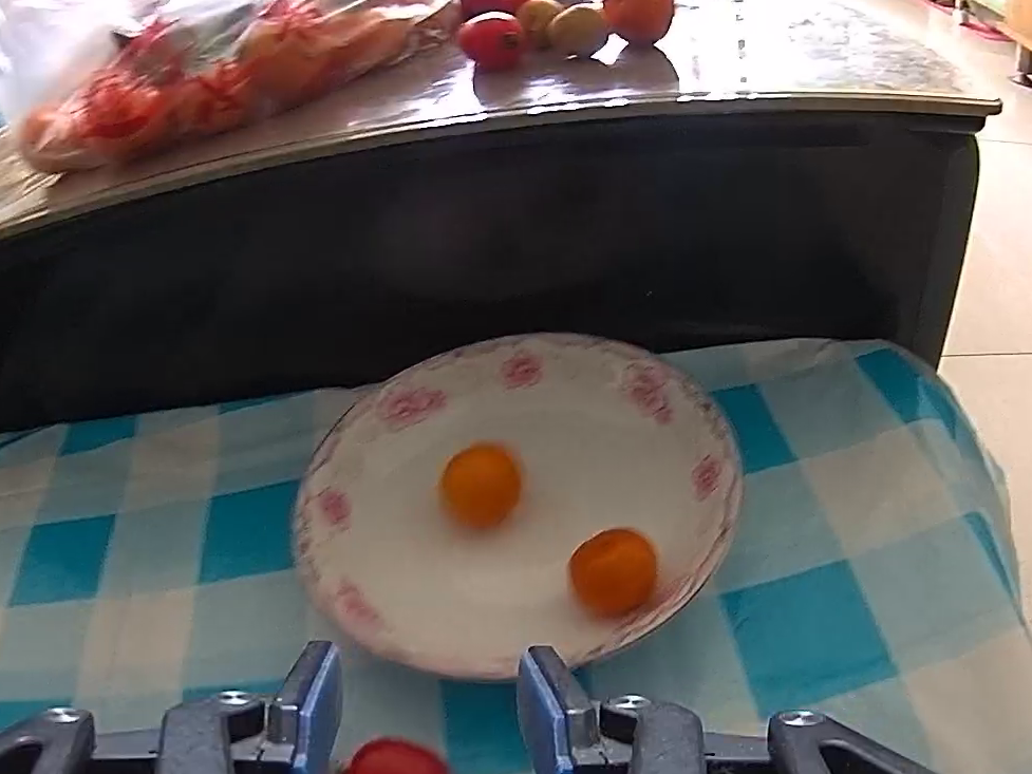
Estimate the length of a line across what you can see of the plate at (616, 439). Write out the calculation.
Physical span: about 18.1 cm
Edges: (292, 547), (740, 465)
Apparent span = sqrt((740 - 292)^2 + (547 - 465)^2) = 455 px
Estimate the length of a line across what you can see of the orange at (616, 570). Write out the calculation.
Physical span: about 3.3 cm
Edges: (573, 592), (654, 552)
Apparent span = sqrt((654 - 573)^2 + (592 - 552)^2) = 90 px
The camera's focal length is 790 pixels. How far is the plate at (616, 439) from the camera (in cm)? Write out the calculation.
Distance from the camera = focal length * physical span / apparent span = 790 * 18.1 / 455 = 31.4 cm
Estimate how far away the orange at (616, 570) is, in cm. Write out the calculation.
Distance from the camera = focal length * physical span / apparent span = 790 * 3.3 / 90 = 29.0 cm
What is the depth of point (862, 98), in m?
0.26
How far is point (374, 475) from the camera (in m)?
0.36
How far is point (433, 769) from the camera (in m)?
0.25
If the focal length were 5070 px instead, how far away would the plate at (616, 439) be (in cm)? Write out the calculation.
Distance from the camera = focal length * physical span / apparent span = 5070 * 18.1 / 455 = 201.7 cm
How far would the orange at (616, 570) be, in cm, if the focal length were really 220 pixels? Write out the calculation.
Distance from the camera = focal length * physical span / apparent span = 220 * 3.3 / 90 = 8.1 cm
